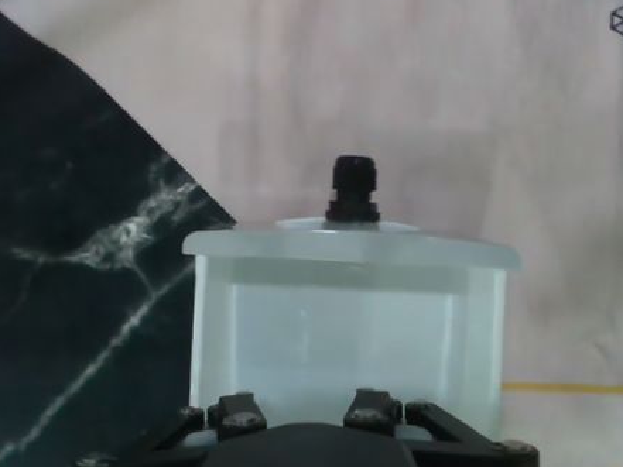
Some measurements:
Input: Need depth of the spot at pixel (358, 191) from the camera. Answer in inches.
Output: The spot at pixel (358, 191) sits about 13.6 inches away.
Input: How far is the spot at pixel (297, 43) from me, looking through this camera in inches?
Output: 15.1 inches, roughly.
Input: Where along the depth axis is the spot at pixel (500, 212), counting from the camera in inches?
Output: I'd estimate 15.6 inches.
Input: Is the spot at pixel (262, 291) further away from the camera than the spot at pixel (537, 54)?
Output: no
Input: Distance between the spot at pixel (31, 280) and the spot at pixel (537, 54) please
Answer in inches.
Output: Approximately 13.4 inches.
Input: Checking: how far is the spot at pixel (103, 58) from my camera right now in inches?
Output: Maybe 15.1 inches.
Input: I'd like to know the distance between the spot at pixel (103, 58) and the spot at pixel (262, 291). Answer in inches.
Output: Around 7.5 inches.
Input: Depth to the spot at pixel (31, 280), please. Answer in inches.
Output: 15.8 inches, roughly.
